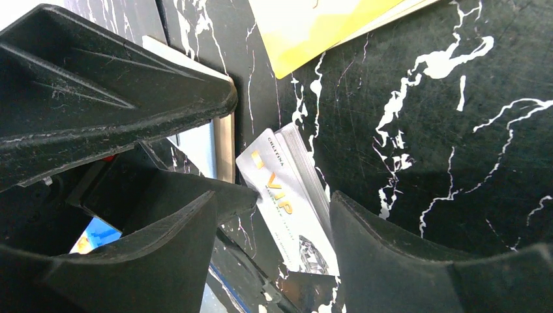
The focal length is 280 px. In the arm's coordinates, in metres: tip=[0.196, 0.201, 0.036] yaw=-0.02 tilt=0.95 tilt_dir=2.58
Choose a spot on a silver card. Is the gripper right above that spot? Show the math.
Silver card: at (287, 196)
Spot straight below the gripper: (294, 186)
Offset right in the picture ~ -0.006 m
Offset up in the picture ~ -0.010 m
Picture right, in the arm's axes = (cos(yaw), sin(yaw)) = (cos(-0.02), sin(-0.02)) = (1.000, -0.020)
Picture up, in the arm's axes = (-sin(yaw), cos(yaw)) = (0.020, 1.000)
Move = offset right * picture right + offset up * picture up = -0.006 * (1.000, -0.020) + (-0.010) * (0.020, 1.000) = (-0.006, -0.010) m
Target = tip + move = (0.196, 0.201) + (-0.006, -0.010) = (0.190, 0.191) m
Distance to move = sqrt((-0.006)**2 + (-0.010)**2) = 0.012 m
Lined up (within 0.02 m)? 0.012 < 0.02, so yes
